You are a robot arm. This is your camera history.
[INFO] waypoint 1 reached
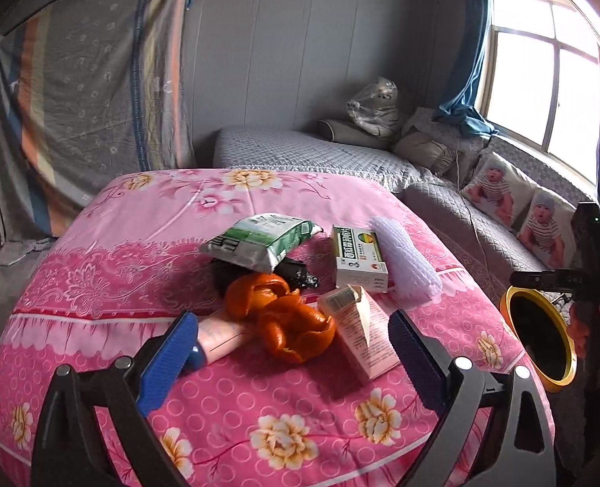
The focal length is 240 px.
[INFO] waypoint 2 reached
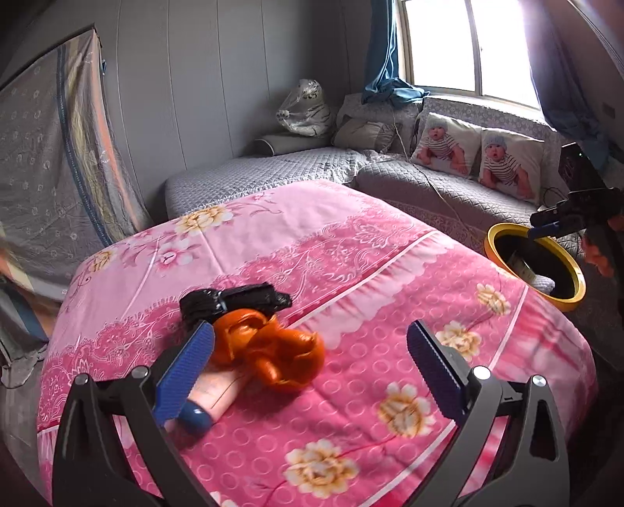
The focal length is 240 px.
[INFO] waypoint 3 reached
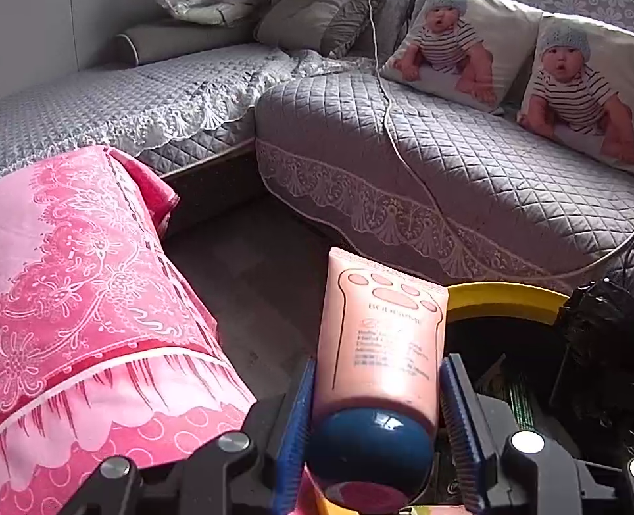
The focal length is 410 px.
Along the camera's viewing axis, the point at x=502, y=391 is 29 centimeters out.
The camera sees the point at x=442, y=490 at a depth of 27 centimeters.
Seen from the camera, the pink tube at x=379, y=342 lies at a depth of 11 centimeters.
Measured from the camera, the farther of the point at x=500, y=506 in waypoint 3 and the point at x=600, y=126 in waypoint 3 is the point at x=600, y=126 in waypoint 3.
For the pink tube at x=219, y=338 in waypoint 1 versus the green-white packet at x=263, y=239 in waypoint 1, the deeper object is the green-white packet.
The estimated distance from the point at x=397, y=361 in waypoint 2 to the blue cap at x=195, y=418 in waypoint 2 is 18 centimeters.
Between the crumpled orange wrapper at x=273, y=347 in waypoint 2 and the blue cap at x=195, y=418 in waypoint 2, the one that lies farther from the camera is the crumpled orange wrapper.
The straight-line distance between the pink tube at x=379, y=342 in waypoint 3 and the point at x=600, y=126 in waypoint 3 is 97 centimeters.
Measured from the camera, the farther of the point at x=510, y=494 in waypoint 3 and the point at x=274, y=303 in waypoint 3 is the point at x=274, y=303 in waypoint 3.
